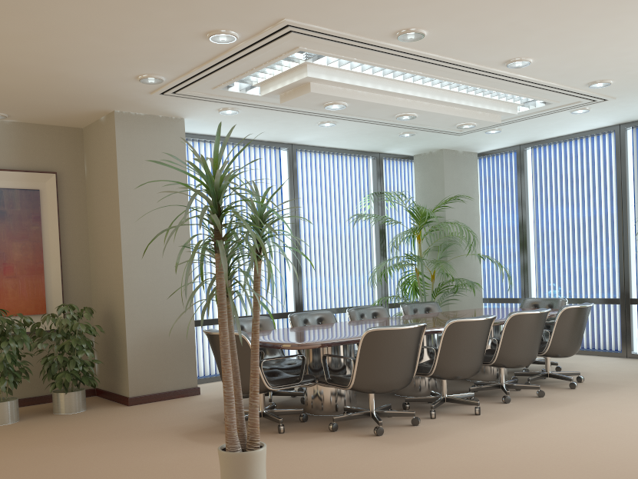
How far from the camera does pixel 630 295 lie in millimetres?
8779

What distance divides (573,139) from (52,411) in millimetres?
7514

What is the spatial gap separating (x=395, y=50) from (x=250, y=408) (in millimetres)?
3303

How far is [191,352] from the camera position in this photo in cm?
738

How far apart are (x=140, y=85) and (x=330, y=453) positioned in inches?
144

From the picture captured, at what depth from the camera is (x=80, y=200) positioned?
7.69m

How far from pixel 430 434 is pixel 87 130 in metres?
5.04

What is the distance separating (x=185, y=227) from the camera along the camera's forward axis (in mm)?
7450

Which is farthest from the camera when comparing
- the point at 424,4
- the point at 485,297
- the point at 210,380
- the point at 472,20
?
the point at 485,297

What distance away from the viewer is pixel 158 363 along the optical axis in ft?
23.4

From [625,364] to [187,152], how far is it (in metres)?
6.00

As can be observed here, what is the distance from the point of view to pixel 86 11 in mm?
4496

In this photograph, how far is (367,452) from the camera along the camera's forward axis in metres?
4.72

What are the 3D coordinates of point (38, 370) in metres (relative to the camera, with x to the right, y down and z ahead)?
(-3.05, 1.42, 7.25)

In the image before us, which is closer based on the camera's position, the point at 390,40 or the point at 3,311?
the point at 390,40

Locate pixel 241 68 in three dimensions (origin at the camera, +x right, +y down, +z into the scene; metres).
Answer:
(-0.65, -1.44, 5.84)

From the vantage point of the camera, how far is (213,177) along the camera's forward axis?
336 centimetres

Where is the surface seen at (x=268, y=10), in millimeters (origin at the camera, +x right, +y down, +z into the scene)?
(-336, -1510, 4623)

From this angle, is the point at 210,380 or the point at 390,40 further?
the point at 210,380

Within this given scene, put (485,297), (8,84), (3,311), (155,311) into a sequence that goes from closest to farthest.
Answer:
(8,84)
(3,311)
(155,311)
(485,297)

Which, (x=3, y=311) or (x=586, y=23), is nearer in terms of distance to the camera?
(x=586, y=23)

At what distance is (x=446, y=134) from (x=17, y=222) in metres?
5.32

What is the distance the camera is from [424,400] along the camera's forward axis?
607 cm
